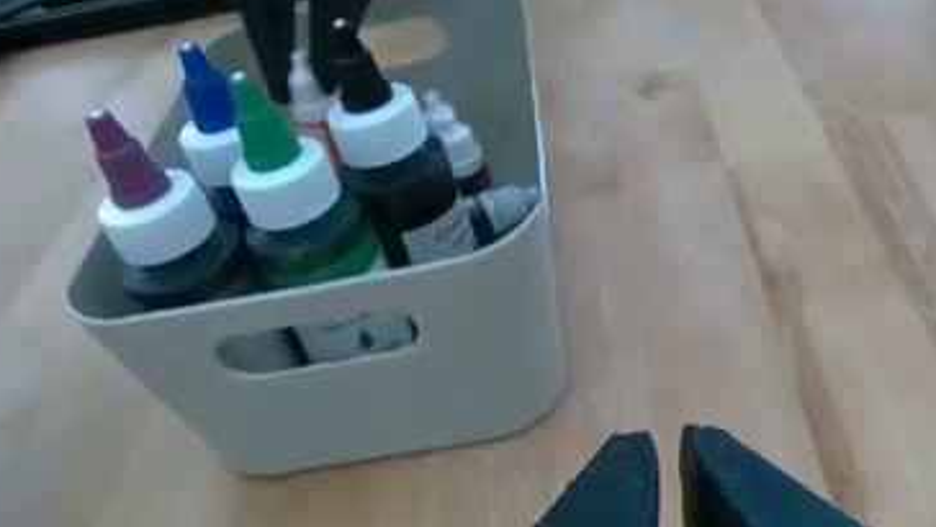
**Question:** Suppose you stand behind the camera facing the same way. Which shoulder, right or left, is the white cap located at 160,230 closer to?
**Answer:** Left.

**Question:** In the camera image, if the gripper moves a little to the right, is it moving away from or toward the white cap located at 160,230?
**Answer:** Away from.

